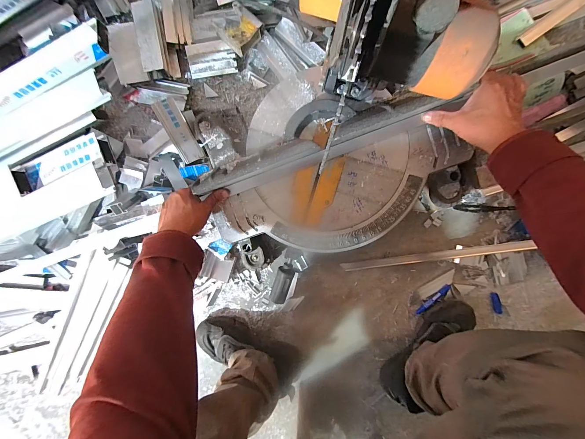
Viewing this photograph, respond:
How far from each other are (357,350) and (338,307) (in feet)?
0.39

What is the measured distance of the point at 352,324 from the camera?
0.64 metres

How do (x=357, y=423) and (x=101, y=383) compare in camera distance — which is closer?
(x=101, y=383)

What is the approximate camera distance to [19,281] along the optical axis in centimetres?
63.3

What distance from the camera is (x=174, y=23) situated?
21.37 inches

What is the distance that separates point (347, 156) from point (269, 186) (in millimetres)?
154

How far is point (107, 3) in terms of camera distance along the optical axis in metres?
0.55

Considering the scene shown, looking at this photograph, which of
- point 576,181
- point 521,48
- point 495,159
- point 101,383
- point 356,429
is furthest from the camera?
point 356,429

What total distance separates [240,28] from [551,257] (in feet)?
2.04

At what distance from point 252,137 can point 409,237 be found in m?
0.42

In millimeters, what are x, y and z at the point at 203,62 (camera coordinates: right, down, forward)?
(-198, -348, 557)

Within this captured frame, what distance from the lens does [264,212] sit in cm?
48.4

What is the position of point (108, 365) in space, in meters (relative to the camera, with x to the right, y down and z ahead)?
(-0.176, 0.140, 0.240)

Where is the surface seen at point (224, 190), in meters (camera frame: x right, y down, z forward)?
(-0.127, -0.055, 0.470)

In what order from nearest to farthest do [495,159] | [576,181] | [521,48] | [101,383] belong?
1. [101,383]
2. [576,181]
3. [495,159]
4. [521,48]

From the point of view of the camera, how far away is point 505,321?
595 mm

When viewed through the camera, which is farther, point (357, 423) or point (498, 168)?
point (357, 423)

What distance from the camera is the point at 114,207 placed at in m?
0.56

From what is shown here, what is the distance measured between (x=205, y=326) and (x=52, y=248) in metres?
0.42

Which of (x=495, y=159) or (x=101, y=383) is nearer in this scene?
(x=101, y=383)

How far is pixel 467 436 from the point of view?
0.29 metres

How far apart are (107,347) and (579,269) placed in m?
0.48

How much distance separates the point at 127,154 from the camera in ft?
2.01
